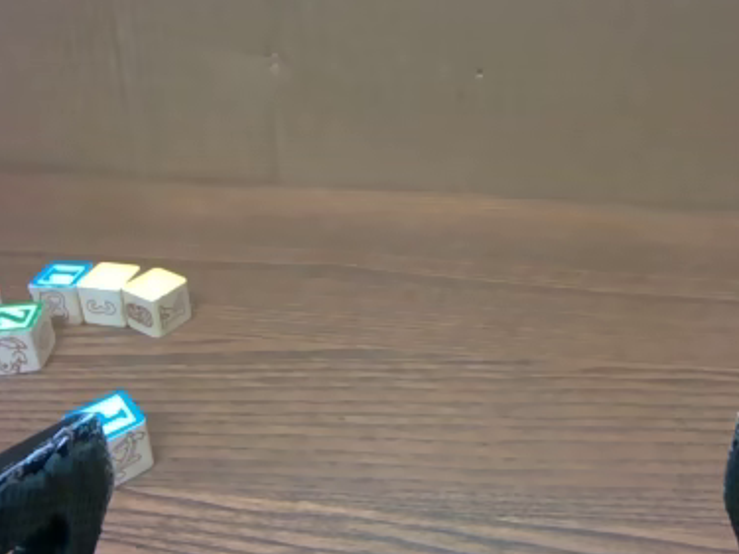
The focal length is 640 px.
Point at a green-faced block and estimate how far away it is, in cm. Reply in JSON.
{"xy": [12, 336], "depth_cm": 36.5}
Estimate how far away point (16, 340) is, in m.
0.367
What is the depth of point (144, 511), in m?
0.294
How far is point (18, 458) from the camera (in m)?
0.076
